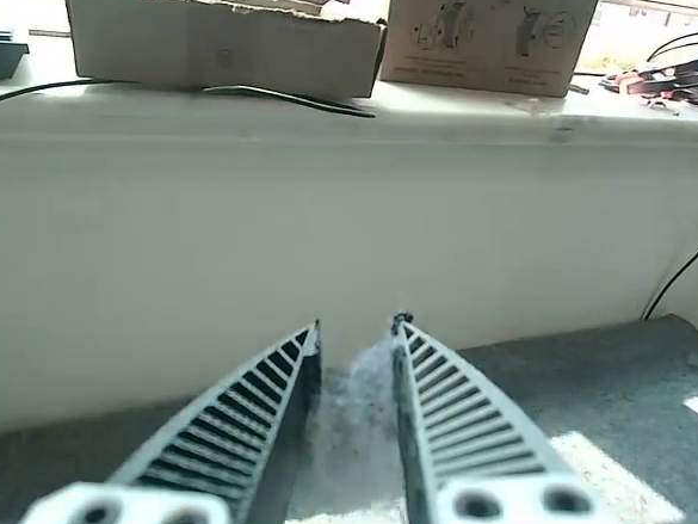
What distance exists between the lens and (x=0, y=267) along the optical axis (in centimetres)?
37.4

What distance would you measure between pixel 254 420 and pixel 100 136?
0.919ft

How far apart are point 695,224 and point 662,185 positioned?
0.10 m

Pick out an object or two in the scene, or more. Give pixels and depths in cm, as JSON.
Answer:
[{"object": "ledge carrying cardboard boxes", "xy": [227, 44], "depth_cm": 33.0}]

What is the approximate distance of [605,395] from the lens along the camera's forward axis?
56.7 centimetres

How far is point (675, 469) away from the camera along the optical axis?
48.5cm

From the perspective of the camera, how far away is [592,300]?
646mm

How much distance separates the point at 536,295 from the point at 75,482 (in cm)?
47.4

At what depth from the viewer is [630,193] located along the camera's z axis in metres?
0.56

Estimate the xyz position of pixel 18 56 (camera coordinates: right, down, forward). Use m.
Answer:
(-0.188, -0.117, 0.305)

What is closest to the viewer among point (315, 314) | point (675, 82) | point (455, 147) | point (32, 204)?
point (32, 204)

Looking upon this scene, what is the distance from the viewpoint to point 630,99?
0.55 meters

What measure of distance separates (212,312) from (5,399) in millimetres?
172

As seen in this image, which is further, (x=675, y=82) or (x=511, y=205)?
(x=675, y=82)

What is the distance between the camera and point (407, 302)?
535 millimetres

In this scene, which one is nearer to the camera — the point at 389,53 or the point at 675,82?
the point at 389,53

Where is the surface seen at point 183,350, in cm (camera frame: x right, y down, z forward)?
(-14.3, 7.6, 46.8)

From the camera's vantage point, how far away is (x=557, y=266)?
0.59 metres
